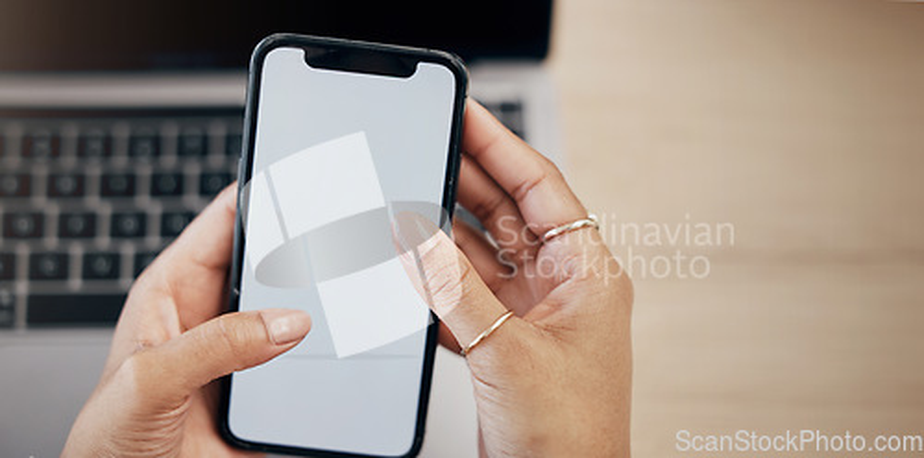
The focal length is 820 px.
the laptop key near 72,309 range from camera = 12.3 inches.
